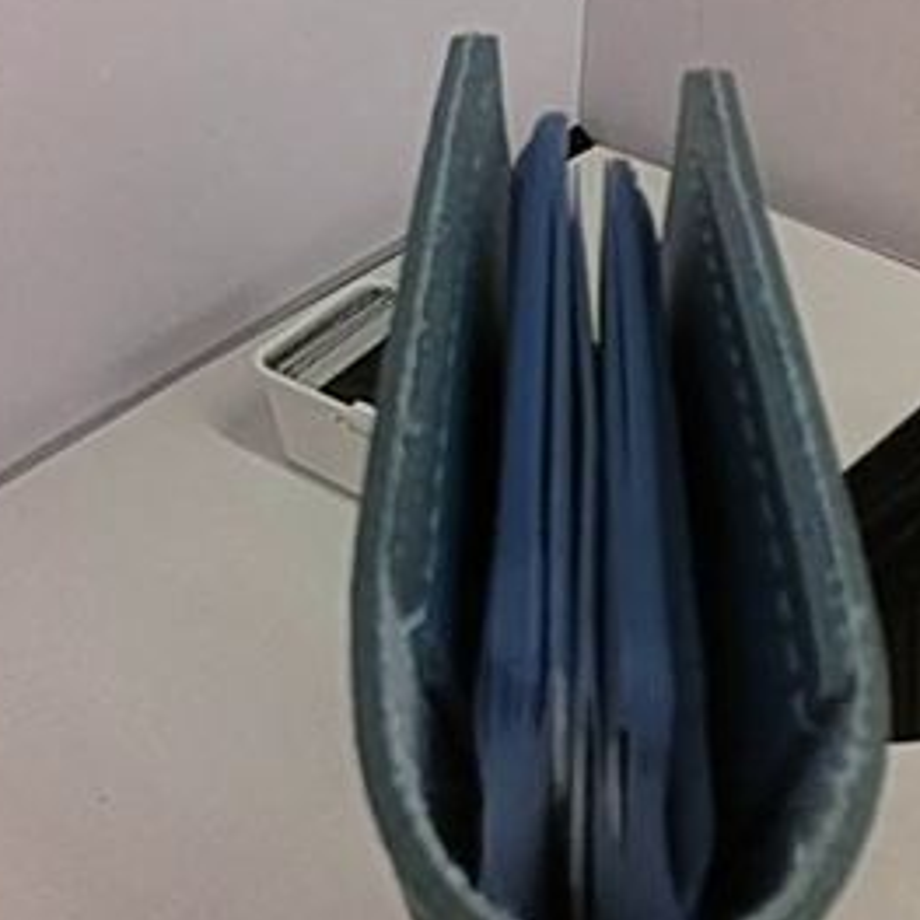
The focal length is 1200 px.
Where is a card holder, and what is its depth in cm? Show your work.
Location: (624, 718)
Opposite edges: (355, 619), (872, 619)
Size in the image = 872 − 355 = 517 px
True size ≈ 2.5 cm
Depth = focal length × true size ÷ size in the image = 1200 × 2.5 ÷ 517 = 5.8 cm
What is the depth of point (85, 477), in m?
0.576
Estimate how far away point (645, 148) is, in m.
0.923
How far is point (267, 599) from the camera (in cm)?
51.9
